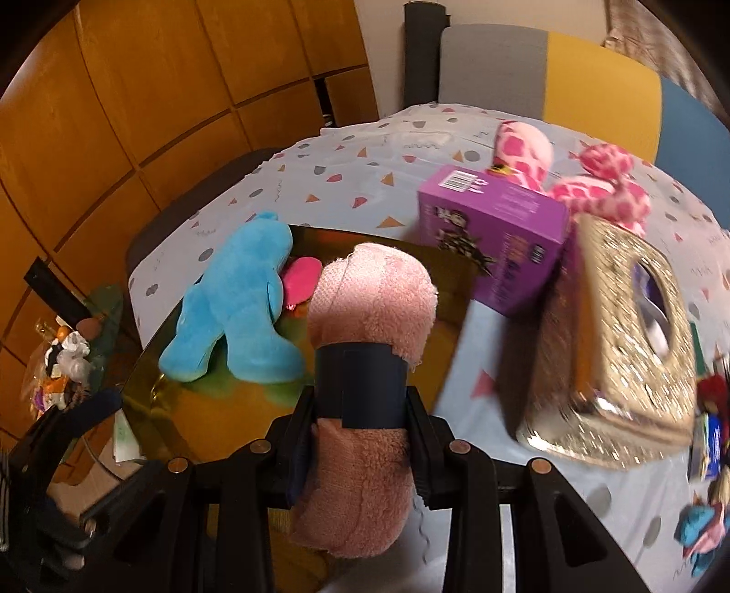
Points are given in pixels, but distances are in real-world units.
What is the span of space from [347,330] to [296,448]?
0.149 feet

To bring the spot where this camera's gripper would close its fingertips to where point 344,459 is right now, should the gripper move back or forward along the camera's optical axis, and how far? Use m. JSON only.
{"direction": "back", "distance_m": 0.042}

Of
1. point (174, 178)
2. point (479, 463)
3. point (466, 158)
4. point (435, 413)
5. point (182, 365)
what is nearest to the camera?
point (479, 463)

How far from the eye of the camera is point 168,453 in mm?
216

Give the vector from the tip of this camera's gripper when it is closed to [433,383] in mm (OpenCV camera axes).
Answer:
(59, 15, 85)

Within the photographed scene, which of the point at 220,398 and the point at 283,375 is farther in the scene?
the point at 220,398

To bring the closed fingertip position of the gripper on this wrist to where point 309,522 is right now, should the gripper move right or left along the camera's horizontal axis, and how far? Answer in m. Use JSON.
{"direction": "left", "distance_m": 0.019}

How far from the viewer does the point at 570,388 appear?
111mm

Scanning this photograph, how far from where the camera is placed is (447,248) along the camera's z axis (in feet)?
0.747

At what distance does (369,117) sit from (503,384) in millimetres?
1451

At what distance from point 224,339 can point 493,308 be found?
27.4 centimetres

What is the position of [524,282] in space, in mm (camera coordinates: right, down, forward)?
(132, -29, 195)

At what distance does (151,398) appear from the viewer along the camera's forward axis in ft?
0.837

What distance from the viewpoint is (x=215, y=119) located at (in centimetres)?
67.2

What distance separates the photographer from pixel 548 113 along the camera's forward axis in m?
0.508

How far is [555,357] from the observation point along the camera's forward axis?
145 millimetres

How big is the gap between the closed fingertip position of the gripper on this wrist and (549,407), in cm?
11.1

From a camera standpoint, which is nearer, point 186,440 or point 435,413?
point 435,413

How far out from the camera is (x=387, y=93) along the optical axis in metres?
1.073

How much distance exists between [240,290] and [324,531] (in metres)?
0.201

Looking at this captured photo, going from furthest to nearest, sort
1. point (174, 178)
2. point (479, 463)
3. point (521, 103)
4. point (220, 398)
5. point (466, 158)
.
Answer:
point (174, 178) → point (521, 103) → point (466, 158) → point (220, 398) → point (479, 463)

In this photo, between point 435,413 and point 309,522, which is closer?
point 309,522

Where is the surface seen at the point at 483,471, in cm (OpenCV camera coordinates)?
(3.5, 4.3, 6.5)

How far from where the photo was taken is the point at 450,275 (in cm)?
24.0

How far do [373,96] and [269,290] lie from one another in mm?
1419

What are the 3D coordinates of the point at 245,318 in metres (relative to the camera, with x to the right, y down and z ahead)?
(-0.092, 0.000, 0.216)

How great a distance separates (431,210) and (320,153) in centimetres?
46.8
